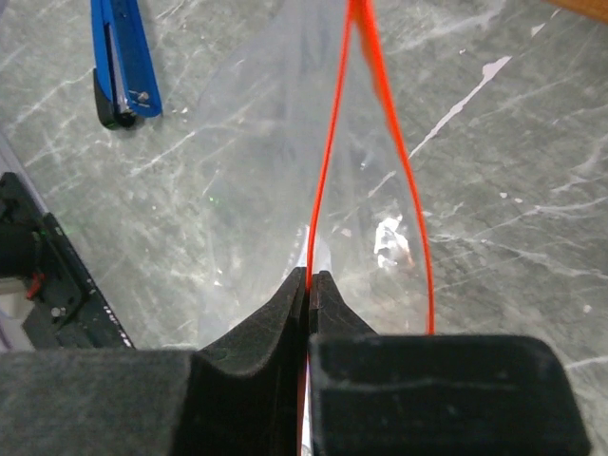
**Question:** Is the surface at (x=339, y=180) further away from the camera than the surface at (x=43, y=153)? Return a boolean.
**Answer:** False

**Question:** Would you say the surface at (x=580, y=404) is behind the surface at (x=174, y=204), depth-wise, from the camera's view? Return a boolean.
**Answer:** False

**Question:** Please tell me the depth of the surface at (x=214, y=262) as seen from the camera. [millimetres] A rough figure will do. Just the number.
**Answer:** 394

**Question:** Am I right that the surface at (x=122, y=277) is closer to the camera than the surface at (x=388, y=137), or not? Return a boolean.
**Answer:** False

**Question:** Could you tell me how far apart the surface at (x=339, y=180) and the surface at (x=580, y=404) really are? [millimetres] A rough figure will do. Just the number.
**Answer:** 235

